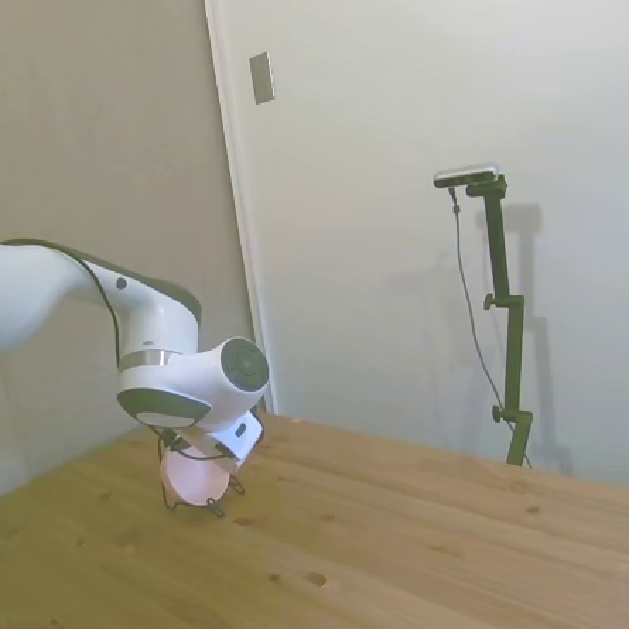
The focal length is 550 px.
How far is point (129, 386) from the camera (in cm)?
63.7
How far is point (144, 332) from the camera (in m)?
0.663
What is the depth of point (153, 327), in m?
0.666
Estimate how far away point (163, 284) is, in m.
0.690
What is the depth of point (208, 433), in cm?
74.8
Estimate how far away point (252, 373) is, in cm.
65.6
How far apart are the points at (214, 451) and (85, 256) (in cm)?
35.6
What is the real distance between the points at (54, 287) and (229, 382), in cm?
21.3
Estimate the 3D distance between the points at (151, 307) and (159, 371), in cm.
8.5
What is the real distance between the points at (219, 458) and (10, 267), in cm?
44.0
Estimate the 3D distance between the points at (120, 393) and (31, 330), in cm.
15.2
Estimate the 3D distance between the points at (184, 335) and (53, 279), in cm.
17.9
